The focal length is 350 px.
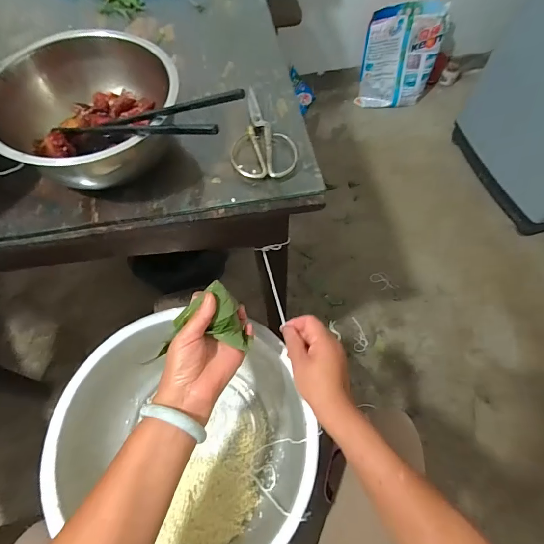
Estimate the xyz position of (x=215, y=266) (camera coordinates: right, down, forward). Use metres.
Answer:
(-0.158, -0.014, 0.995)

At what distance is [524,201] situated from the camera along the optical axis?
1.263m

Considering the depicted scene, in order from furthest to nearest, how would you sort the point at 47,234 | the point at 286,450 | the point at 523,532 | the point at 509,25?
1. the point at 509,25
2. the point at 523,532
3. the point at 286,450
4. the point at 47,234

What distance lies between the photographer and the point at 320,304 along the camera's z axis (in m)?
1.207

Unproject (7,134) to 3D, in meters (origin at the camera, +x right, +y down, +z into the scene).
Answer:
(-0.285, -0.148, 0.385)

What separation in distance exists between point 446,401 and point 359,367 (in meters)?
0.273

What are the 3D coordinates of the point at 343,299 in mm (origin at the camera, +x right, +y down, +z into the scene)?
(247, 94, 1206)

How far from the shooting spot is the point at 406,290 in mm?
1236

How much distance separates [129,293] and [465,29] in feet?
5.745

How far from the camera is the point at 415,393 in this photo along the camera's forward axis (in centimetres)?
106.7

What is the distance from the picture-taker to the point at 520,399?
1011mm

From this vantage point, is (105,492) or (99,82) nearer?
(105,492)

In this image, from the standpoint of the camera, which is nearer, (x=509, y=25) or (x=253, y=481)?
(x=253, y=481)

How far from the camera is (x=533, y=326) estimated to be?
1.222 metres

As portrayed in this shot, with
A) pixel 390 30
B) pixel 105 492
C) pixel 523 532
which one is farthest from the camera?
pixel 390 30

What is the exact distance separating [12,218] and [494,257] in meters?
1.458

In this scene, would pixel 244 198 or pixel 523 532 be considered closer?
pixel 244 198

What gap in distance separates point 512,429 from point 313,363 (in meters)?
0.932

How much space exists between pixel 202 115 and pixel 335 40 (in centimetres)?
123.5

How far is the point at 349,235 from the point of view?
1323 millimetres

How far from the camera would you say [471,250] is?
1.361 metres

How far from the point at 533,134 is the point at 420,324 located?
0.738m

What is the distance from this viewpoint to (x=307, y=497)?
17.60 inches
